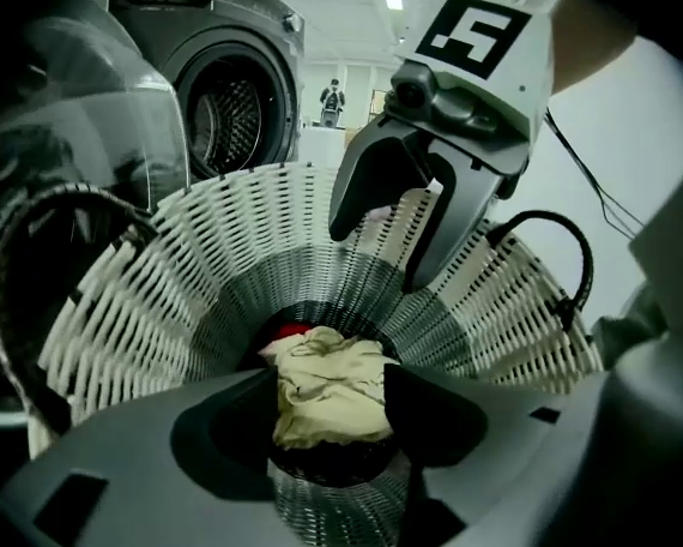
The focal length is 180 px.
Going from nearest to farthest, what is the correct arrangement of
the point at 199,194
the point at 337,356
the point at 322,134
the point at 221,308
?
the point at 199,194
the point at 221,308
the point at 337,356
the point at 322,134

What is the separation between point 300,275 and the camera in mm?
340

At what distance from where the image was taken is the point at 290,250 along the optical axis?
298mm

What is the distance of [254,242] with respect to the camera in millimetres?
244

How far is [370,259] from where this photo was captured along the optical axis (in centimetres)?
30.6

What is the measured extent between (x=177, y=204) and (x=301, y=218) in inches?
6.79

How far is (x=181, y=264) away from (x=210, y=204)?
7.3 centimetres

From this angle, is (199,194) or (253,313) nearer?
(199,194)

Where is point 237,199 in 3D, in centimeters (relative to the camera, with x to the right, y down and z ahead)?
(-12.6, -9.2, 19.5)

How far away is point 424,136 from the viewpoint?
0.352 ft

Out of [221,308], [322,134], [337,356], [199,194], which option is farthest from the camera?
[322,134]

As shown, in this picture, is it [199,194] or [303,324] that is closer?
[199,194]

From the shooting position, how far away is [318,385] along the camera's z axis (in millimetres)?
263

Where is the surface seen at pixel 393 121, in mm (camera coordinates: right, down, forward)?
(42, -119, 117)

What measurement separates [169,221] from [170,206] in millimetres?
13

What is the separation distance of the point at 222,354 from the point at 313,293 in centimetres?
21.1

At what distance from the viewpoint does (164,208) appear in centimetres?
11.5

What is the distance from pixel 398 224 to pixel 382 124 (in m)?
0.147

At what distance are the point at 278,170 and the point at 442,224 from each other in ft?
0.694

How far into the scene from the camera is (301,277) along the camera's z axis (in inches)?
13.63

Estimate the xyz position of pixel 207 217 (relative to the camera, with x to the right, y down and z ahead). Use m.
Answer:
(-0.148, -0.064, 0.168)

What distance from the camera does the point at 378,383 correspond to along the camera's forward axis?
0.274 m
